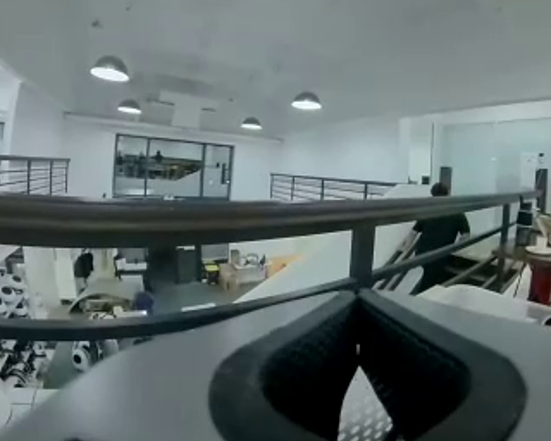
1. At what distance from the camera does the black railing at pixel (138,219) appear? Use centimeters. Digits only.
45
2. Depth to pixel (217,259), please. Use centimeters. Digits only.
866
3. Any idea how far pixel (217,259) is from the black railing at pixel (138,219)? Use centimeters. Digits only.
845
